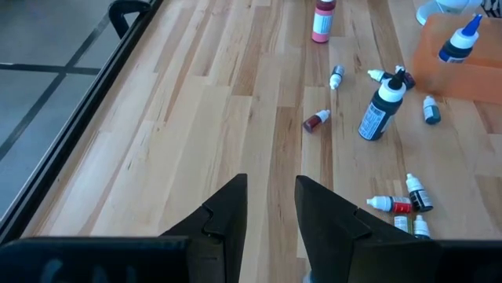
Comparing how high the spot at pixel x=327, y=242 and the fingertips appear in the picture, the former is lower.
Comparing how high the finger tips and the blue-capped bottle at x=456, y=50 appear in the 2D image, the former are lower.
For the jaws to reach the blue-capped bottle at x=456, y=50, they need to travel 27.0 cm right, 5.8 cm up and 27.5 cm forward.
